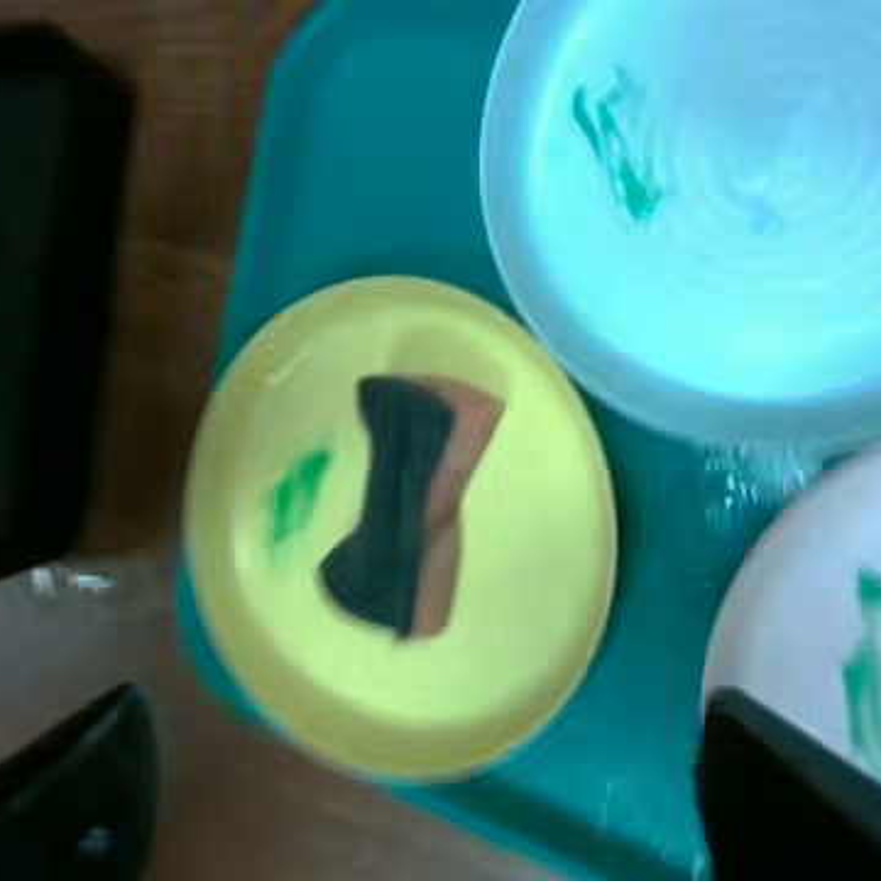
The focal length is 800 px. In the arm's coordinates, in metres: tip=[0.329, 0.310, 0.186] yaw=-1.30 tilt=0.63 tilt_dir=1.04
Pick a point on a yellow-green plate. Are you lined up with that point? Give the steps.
Yellow-green plate: pixel (529, 576)
Going straight down, the gripper lands at: (684, 545)
Offset right in the image ≈ -0.054 m
Offset up in the image ≈ -0.014 m
Image right, in the arm's axes = (cos(yaw), sin(yaw)) = (cos(-1.30), sin(-1.30)) = (0.267, -0.964)
Image up, in the arm's axes = (-sin(yaw), cos(yaw)) = (0.964, 0.267)
Move = offset right * image right + offset up * image up = -0.054 * (0.267, -0.964) + (-0.014) * (0.964, 0.267) = (-0.028, 0.048) m
Goal = tip + move = (0.329, 0.310) + (-0.028, 0.048) = (0.301, 0.358) m
Distance to move = sqrt((-0.028)^2 + 0.048^2) = 0.056 m
Lined up (within 0.02 m)? 0.056 >= 0.02, so no
